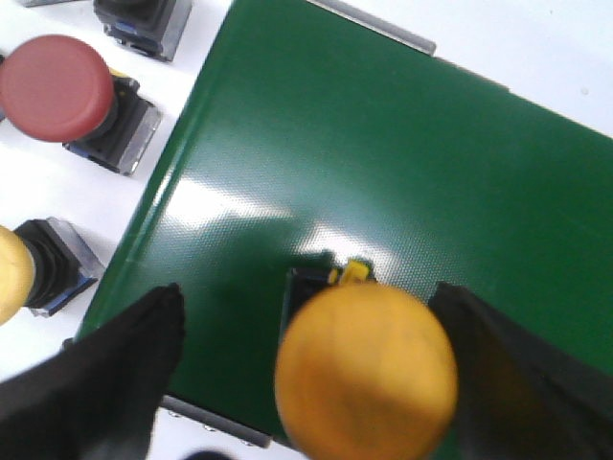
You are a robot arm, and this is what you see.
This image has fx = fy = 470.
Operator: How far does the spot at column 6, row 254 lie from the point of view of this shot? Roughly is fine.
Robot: Approx. 16 centimeters.
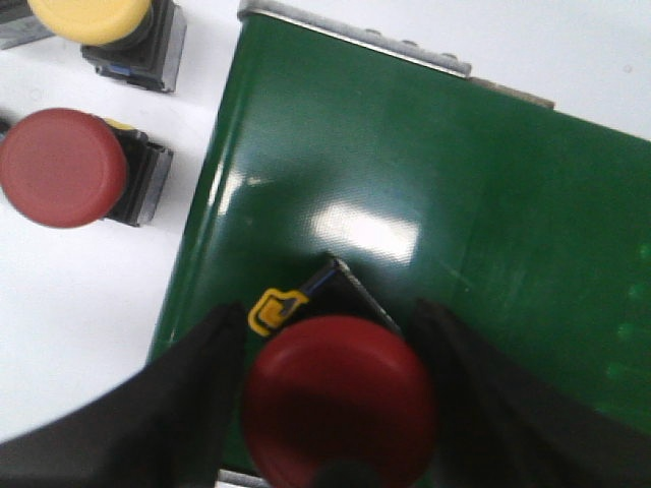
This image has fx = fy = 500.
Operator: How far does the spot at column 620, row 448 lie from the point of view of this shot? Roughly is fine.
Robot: Approx. 6 centimeters.
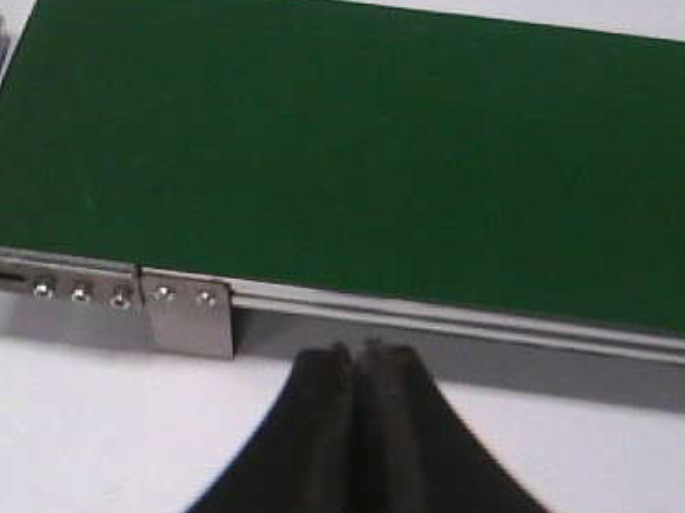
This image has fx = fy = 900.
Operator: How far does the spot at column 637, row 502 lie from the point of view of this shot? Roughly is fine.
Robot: Approx. 38 centimeters.
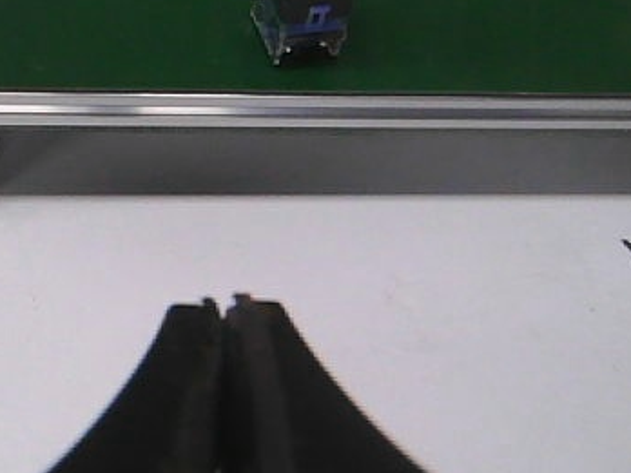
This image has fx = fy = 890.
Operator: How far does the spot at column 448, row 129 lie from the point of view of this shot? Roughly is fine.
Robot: Approx. 39 centimeters.
